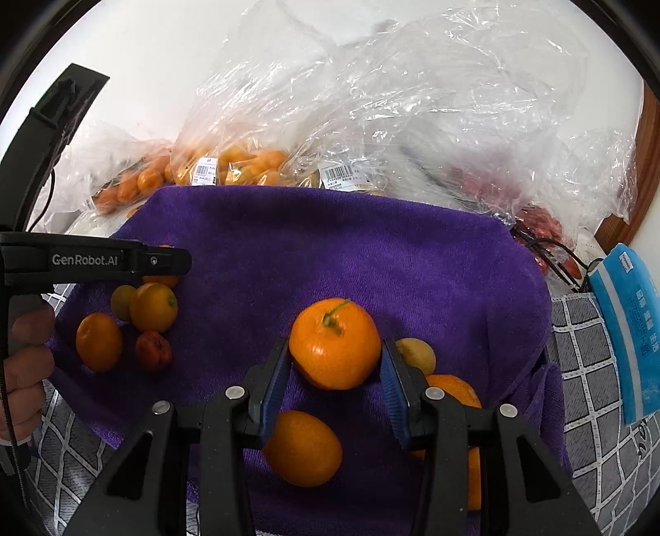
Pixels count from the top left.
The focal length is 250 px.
Between the spot at (446, 277) and the spot at (307, 244), what's the distance? Use centimetres. 10.8 centimeters
At what distance from the camera does the spot at (515, 357) appear? Use centimetres. 11.2 centimeters
Estimate the distance from the camera to the spot at (200, 298). Use centimetres. 15.9 centimeters
Is the spot at (307, 244) further back in the scene than the spot at (322, 356)? Yes
What's the range from the camera to the spot at (446, 277)? Use centimetres. 17.5 centimeters
